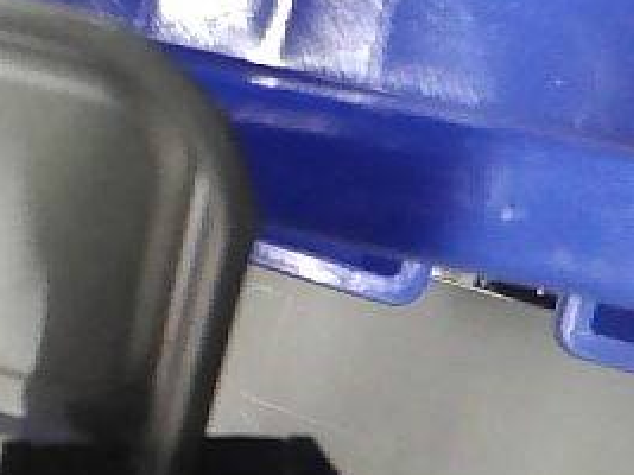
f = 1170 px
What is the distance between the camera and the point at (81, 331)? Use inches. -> 4.7
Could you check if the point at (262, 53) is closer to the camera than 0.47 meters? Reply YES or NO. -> YES
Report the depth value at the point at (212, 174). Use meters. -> 0.106
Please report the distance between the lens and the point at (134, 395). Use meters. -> 0.113
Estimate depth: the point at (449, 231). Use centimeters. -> 13.2
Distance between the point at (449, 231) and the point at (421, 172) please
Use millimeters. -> 7
